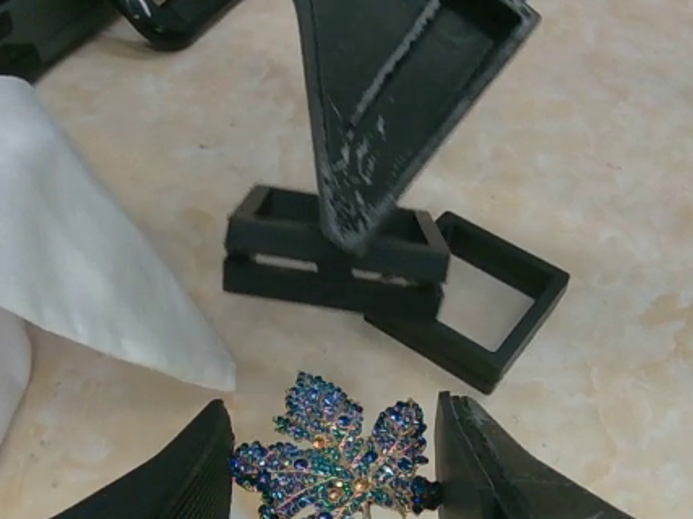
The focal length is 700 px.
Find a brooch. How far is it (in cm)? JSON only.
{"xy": [336, 477], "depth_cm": 13.6}
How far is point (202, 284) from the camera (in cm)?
33.6
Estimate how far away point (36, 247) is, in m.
0.228
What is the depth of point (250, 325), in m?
0.322
